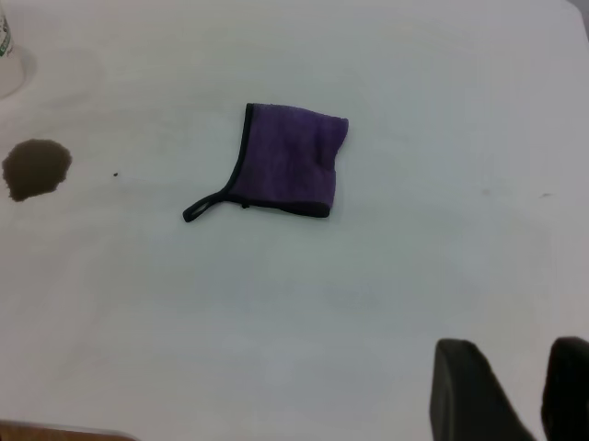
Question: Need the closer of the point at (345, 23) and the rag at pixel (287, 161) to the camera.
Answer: The rag at pixel (287, 161)

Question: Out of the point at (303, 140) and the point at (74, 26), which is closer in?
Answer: The point at (303, 140)

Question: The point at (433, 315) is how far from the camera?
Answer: 50.8 cm

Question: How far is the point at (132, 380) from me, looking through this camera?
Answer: 47.7 cm

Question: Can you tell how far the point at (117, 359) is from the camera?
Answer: 48.6 cm

